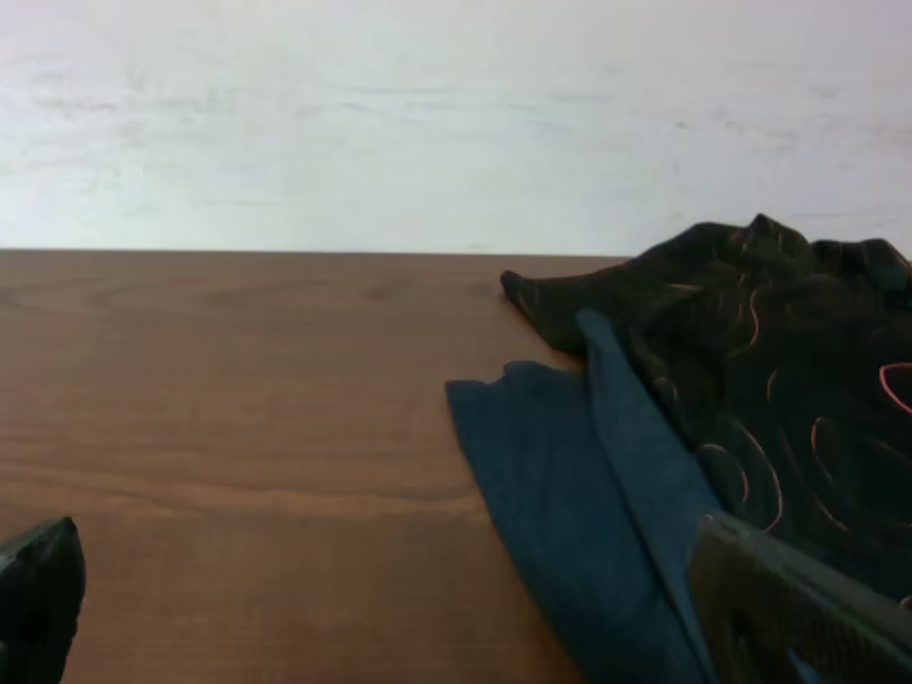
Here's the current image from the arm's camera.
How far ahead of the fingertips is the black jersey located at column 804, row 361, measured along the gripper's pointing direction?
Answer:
Estimated 228 mm.
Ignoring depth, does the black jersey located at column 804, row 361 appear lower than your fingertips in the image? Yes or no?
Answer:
No.
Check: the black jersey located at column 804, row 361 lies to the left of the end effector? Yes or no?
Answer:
No.
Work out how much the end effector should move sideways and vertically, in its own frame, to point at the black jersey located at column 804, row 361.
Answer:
Move the gripper 230 mm right and 78 mm down.
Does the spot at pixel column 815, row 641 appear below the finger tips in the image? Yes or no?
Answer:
Yes.
